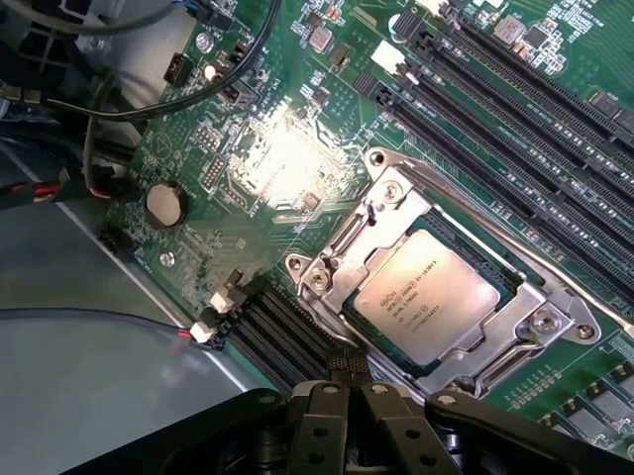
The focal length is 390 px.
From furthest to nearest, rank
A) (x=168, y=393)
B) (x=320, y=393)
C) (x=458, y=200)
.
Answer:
(x=168, y=393) → (x=458, y=200) → (x=320, y=393)

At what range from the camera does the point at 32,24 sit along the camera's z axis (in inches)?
6.81

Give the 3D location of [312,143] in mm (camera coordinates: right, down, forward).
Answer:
(-2, -38, 153)

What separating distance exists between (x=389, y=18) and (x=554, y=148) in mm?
70

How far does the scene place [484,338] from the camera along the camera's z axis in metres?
0.137

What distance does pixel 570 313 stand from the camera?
0.425ft

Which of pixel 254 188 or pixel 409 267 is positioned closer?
pixel 409 267

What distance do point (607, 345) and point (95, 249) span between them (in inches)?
8.68

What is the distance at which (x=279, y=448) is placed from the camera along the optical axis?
96 mm

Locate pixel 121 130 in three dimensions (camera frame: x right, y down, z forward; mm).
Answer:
(-103, -59, 205)

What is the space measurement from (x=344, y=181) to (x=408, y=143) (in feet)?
0.091

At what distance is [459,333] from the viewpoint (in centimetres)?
14.0

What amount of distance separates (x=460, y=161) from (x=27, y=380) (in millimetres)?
165

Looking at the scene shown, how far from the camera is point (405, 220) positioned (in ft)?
0.456

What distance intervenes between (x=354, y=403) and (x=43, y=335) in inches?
4.70

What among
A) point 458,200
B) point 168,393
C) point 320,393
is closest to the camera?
point 320,393

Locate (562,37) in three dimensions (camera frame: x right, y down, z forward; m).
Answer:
(0.075, -0.062, 0.117)

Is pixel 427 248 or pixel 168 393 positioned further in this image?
pixel 168 393

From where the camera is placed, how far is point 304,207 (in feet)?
0.523

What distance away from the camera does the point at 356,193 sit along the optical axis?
15.0 centimetres

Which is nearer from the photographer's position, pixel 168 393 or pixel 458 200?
pixel 458 200

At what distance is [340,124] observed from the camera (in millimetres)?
147

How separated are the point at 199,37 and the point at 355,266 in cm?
11.3
